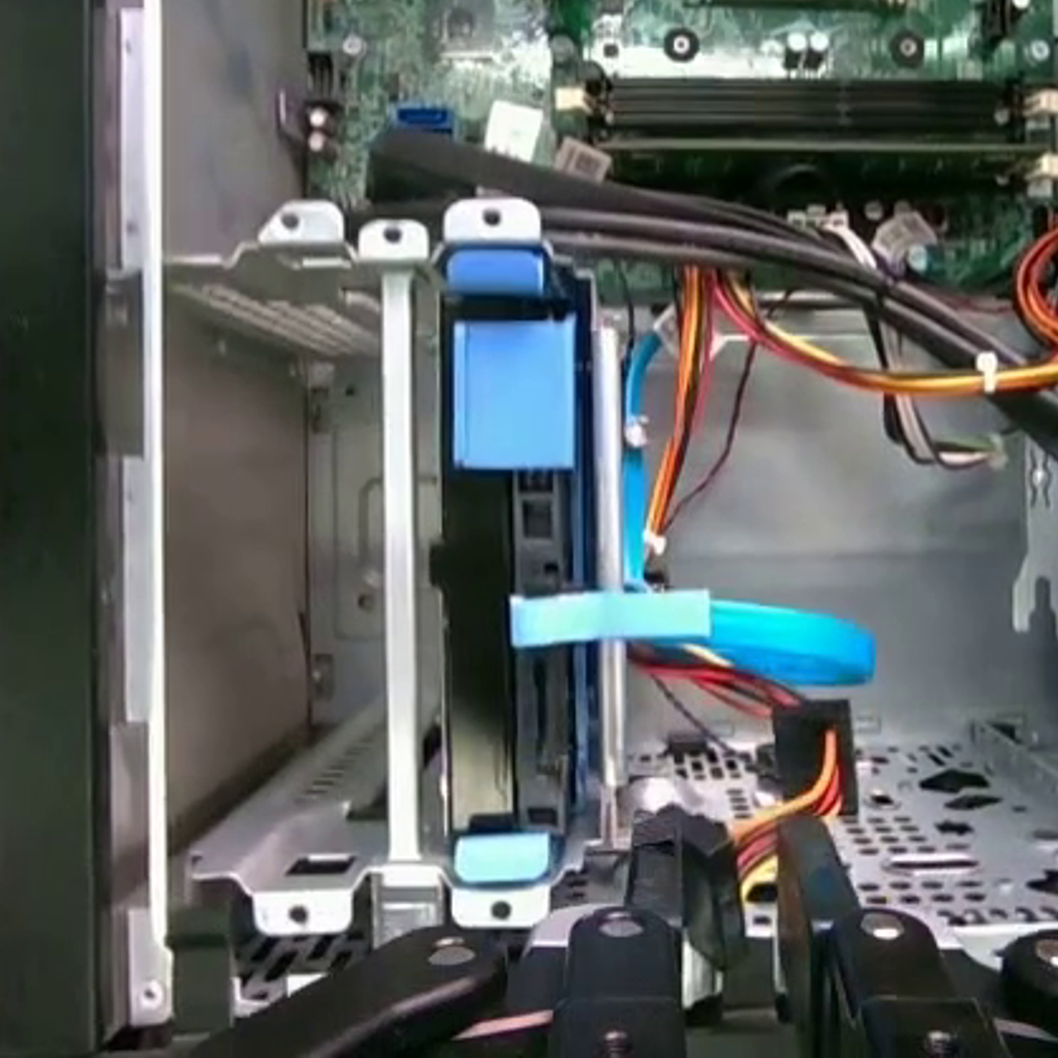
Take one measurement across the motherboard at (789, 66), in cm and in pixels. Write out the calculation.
Real size: about 24.0 cm
Opposite edges: (311, 66), (1056, 66)
Size in pixels = 1056 - 311 = 745 px
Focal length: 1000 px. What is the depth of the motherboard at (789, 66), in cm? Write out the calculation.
Depth = focal length * real size / size in pixels = 1000 * 24.0 / 745 = 32.2 cm
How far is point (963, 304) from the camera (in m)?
0.324
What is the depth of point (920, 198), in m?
0.325
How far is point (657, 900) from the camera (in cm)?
12.7
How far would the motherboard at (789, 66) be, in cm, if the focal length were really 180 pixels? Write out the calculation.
Depth = focal length * real size / size in pixels = 180 * 24.0 / 745 = 5.8 cm
